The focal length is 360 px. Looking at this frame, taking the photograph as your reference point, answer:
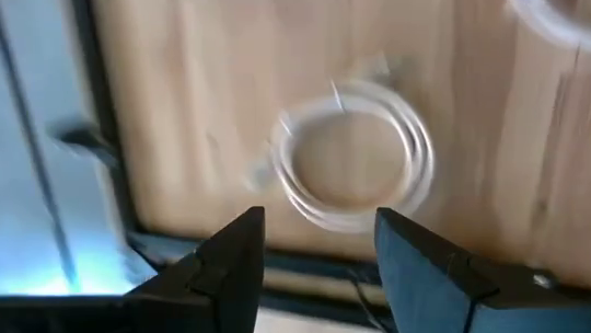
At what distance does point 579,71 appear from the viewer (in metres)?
0.263

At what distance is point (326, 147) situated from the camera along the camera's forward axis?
33.7cm

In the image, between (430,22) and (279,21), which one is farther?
(279,21)

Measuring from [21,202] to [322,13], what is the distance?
0.495m

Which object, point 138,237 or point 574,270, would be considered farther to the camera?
point 138,237

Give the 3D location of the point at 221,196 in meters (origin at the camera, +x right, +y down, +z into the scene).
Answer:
(-0.082, 0.033, 0.392)

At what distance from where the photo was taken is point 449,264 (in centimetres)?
7.0

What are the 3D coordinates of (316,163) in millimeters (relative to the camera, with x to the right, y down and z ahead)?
(21, -3, 345)

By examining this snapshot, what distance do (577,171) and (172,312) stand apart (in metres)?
0.343

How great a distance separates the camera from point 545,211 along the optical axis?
301 millimetres

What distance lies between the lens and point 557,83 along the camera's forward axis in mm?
269

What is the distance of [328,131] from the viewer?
0.331 m

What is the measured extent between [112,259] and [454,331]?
496 millimetres

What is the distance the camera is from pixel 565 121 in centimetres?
27.6

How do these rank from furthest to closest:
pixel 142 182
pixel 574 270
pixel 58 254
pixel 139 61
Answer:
1. pixel 58 254
2. pixel 142 182
3. pixel 139 61
4. pixel 574 270

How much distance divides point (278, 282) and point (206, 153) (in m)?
0.163

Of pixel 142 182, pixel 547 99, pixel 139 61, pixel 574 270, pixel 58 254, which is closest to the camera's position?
pixel 547 99

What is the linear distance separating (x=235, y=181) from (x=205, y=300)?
32.7 cm

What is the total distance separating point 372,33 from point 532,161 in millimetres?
169

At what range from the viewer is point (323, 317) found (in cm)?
38.5

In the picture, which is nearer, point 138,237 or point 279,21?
point 279,21

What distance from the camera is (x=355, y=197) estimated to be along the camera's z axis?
0.346 meters

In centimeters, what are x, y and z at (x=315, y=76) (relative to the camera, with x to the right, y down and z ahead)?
(1.8, -8.1, 31.9)
